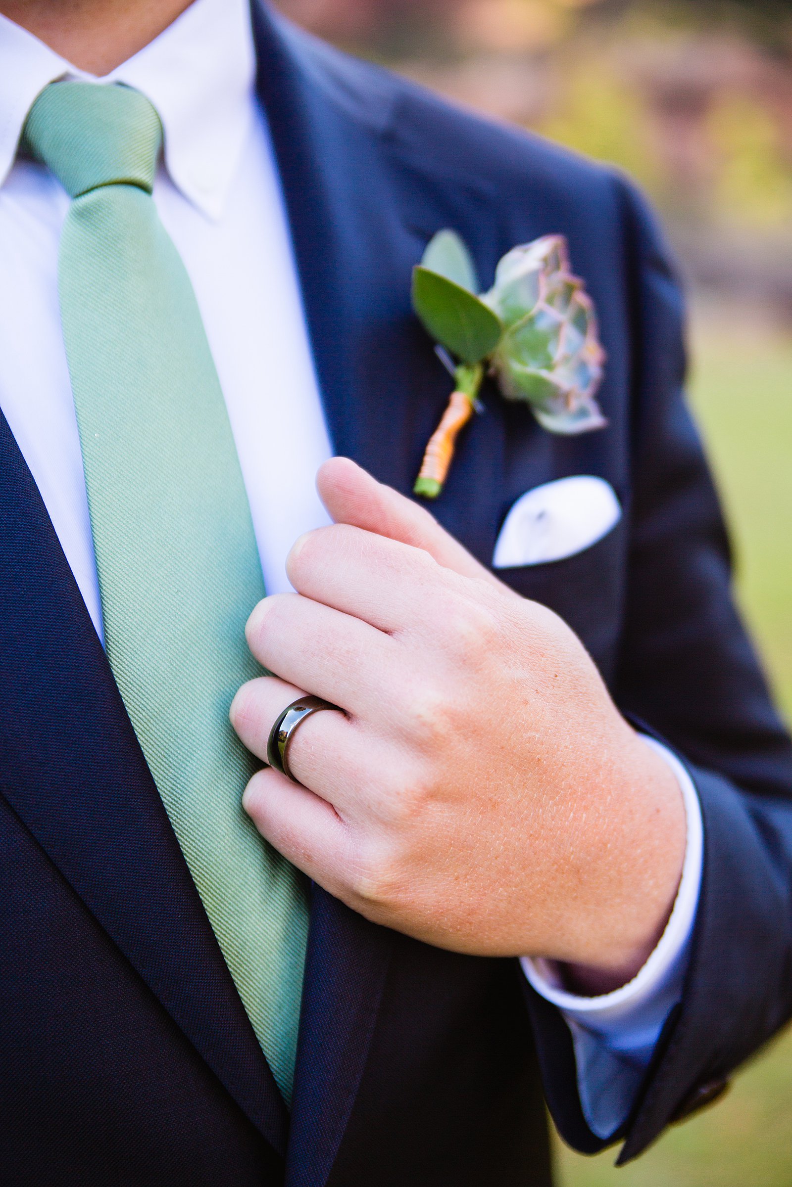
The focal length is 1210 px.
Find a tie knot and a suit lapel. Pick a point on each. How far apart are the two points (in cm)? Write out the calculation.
Tie knot: at (94, 135), depth ≈ 34.1 cm
Suit lapel: at (370, 432), depth ≈ 35.7 cm
Difference across the image ≈ 11.2 cm
Depth difference = 35.7 - 34.1 = 1.6 cm
Distance = √(difference across the image² + depth difference²) = √(11.2² + 1.6²) = 11.3 cm
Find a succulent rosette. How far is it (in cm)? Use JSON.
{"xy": [510, 340], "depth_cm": 37.1}
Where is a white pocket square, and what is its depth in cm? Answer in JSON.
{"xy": [557, 521], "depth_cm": 37.9}
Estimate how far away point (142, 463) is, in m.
0.323
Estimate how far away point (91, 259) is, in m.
0.331
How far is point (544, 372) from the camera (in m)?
0.366
